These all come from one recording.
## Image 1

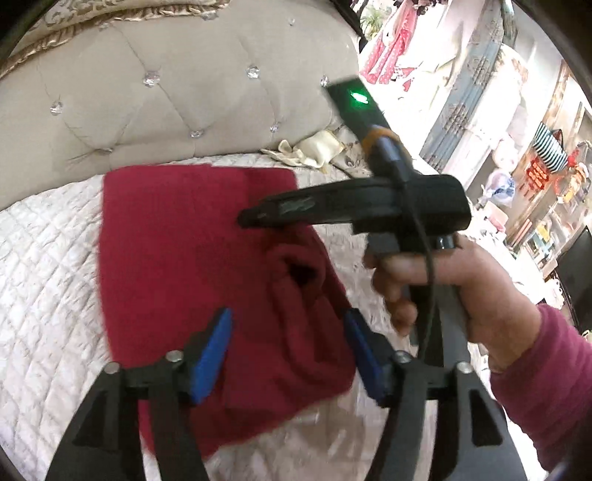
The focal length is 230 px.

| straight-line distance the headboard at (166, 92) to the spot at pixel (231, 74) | 10.5 centimetres |
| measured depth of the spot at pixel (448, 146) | 112.5 centimetres |
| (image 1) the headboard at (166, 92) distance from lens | 23.4 centimetres |
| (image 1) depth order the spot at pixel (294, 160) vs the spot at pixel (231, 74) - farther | the spot at pixel (294, 160) |
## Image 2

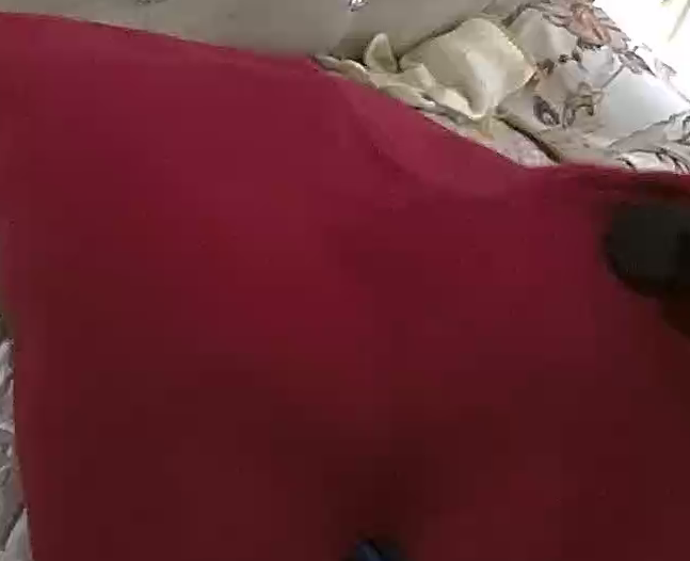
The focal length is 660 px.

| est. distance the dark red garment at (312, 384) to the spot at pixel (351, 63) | 36.7 centimetres |
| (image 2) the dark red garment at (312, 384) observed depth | 12.9 centimetres |
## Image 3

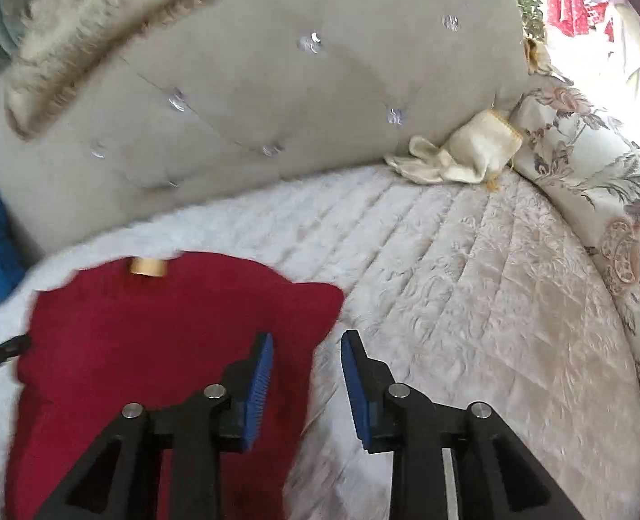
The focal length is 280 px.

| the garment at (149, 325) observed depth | 18.2 centimetres |
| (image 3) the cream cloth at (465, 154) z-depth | 27.2 centimetres |
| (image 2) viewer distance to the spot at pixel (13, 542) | 13.4 centimetres |
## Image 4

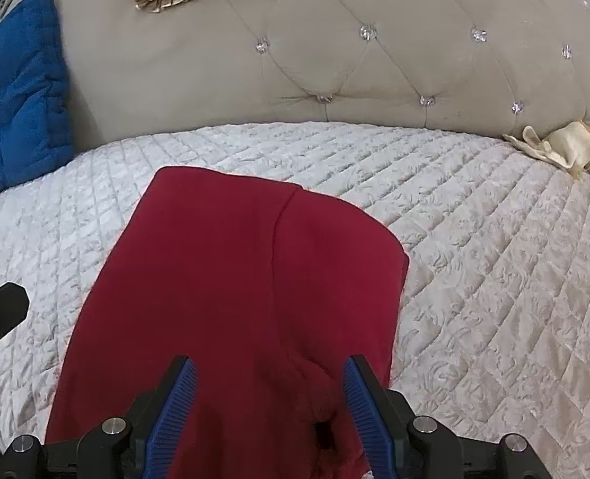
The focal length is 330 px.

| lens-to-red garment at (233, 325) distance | 16.2 centimetres |
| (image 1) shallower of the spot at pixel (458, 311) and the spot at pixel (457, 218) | the spot at pixel (457, 218) |
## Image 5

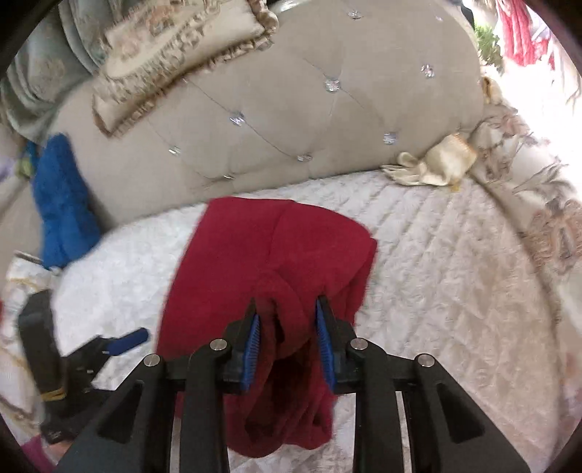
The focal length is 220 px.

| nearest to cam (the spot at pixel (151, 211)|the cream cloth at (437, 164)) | the cream cloth at (437, 164) |
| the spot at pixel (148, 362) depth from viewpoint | 6.2 centimetres |
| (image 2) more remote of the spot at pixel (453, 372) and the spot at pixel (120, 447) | the spot at pixel (453, 372) |
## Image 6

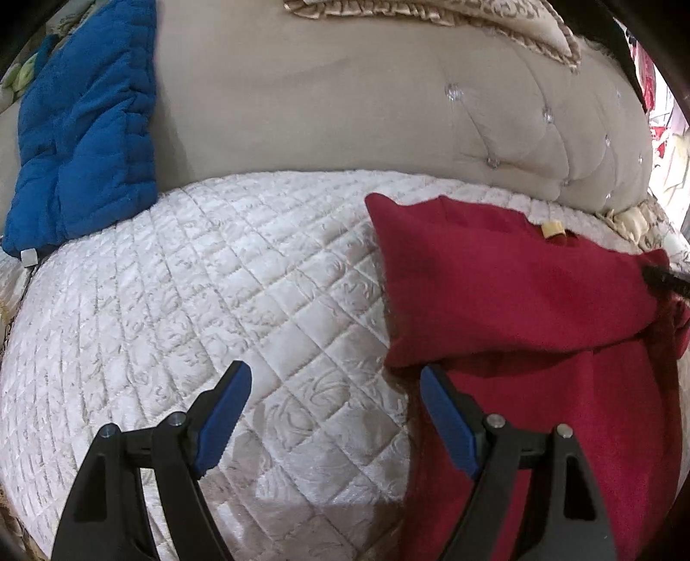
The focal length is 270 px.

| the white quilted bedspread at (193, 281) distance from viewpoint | 20.6 centimetres |
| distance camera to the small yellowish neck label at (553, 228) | 22.2 centimetres |
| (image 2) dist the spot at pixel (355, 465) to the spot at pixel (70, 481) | 5.5 centimetres |
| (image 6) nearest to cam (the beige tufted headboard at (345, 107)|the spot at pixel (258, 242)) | the spot at pixel (258, 242) |
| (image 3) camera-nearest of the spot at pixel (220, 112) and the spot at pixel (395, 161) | the spot at pixel (220, 112) |
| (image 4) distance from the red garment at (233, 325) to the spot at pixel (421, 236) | 18.9 centimetres |
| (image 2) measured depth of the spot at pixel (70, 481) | 11.2 centimetres |
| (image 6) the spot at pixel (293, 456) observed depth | 12.2 centimetres |
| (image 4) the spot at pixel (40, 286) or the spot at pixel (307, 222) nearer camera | the spot at pixel (307, 222) |
